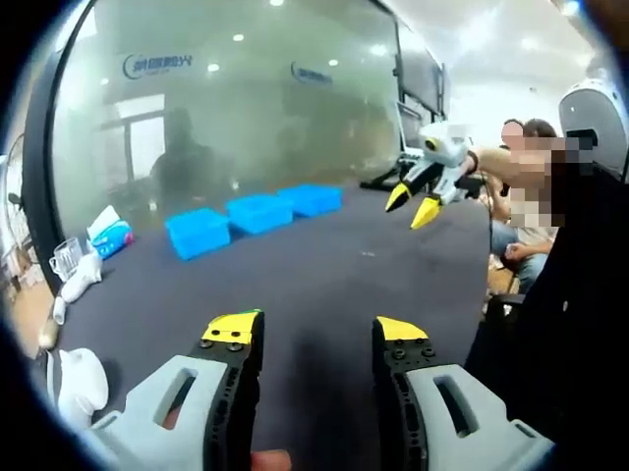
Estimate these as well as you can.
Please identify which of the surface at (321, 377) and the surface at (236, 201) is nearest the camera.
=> The surface at (321, 377)
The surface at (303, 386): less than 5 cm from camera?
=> No
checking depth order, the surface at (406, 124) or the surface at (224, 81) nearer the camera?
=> The surface at (224, 81)
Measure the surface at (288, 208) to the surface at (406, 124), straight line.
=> 71.6 cm
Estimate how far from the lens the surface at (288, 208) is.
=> 47.2 cm
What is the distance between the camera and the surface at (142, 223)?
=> 45.1 cm
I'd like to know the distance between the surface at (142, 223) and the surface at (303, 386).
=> 62.8 cm
